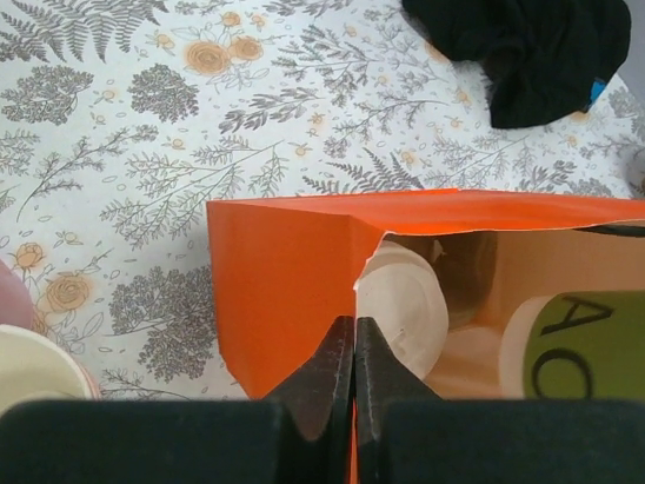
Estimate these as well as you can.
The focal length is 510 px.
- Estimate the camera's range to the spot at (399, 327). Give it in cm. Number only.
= 26.6
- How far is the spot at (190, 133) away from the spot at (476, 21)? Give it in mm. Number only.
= 354
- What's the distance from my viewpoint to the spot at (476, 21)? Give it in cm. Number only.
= 57.6
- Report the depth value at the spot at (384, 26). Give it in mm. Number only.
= 570
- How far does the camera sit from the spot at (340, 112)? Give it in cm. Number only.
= 50.6
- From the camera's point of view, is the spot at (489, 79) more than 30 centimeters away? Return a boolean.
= True
